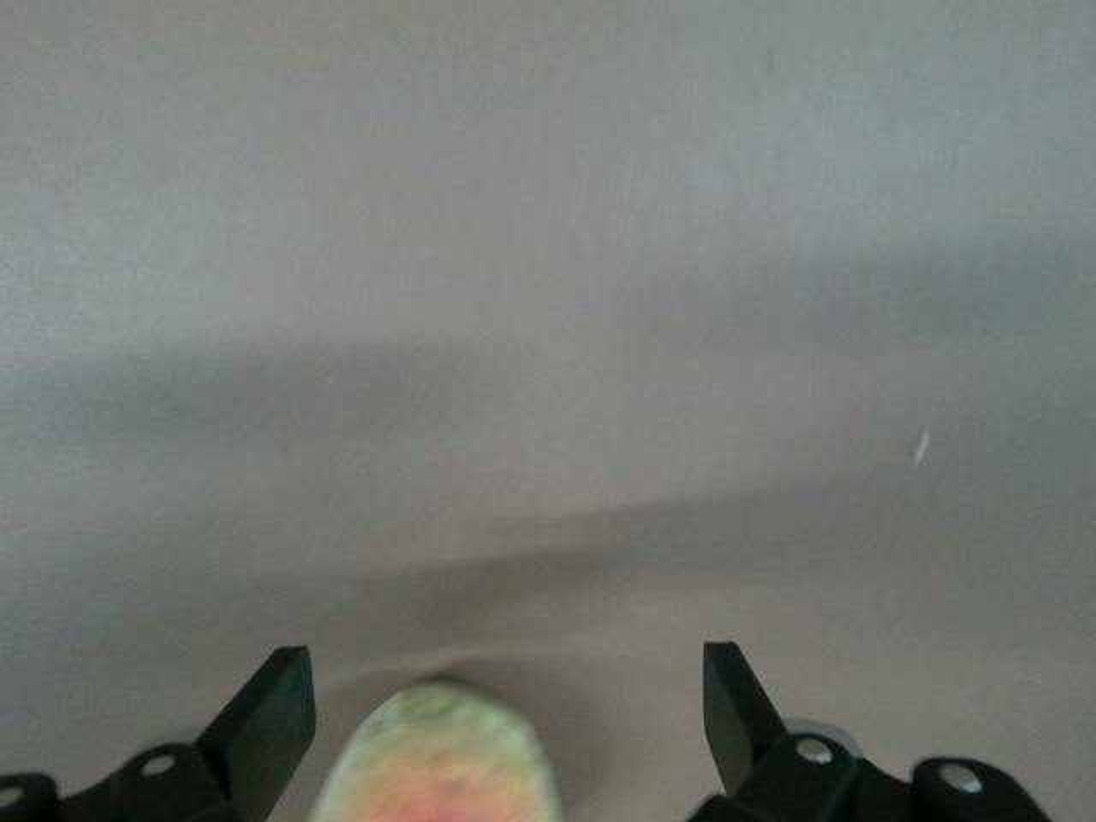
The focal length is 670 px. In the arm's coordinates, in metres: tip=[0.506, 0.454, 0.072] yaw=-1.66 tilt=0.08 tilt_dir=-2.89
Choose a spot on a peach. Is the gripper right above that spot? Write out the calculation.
Peach: at (449, 762)
Going straight down, the gripper lands at: (513, 547)
Error right in the picture ≈ -0.021 m
Error up in the picture ≈ -0.058 m
Picture right, in the arm's axes = (cos(yaw), sin(yaw)) = (cos(-1.66), sin(-1.66)) = (-0.089, -0.996)
Picture up, in the arm's axes = (-sin(yaw), cos(yaw)) = (0.996, -0.089)
Move = error right · picture right + error up · picture up = -0.021 · (-0.089, -0.996) + (-0.058) · (0.996, -0.089) = (-0.056, 0.026) m
Goal = tip + move = (0.506, 0.454) + (-0.056, 0.026) = (0.450, 0.480) m
Distance to move = √((-0.056)² + 0.026²) = 0.062 m
Lined up (within 0.02 m)? 0.062 ≥ 0.02, so no
